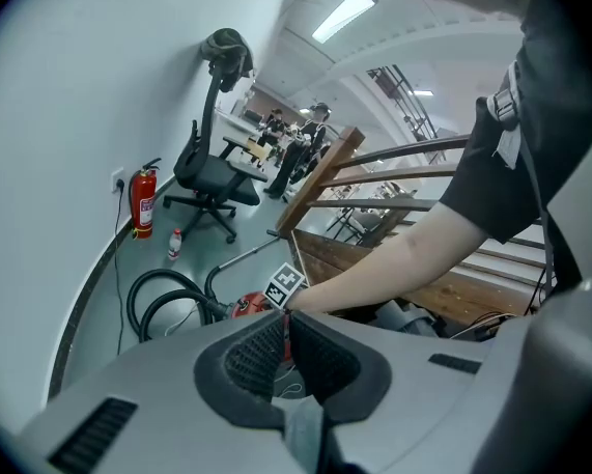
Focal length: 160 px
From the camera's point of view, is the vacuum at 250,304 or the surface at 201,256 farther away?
The surface at 201,256 is deeper.
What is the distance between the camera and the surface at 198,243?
The depth is 1044 millimetres.
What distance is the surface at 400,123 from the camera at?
Maybe 2781 millimetres.
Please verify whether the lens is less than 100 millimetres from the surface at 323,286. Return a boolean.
false
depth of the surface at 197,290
I'd say 774 millimetres.
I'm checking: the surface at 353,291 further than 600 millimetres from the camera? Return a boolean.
false
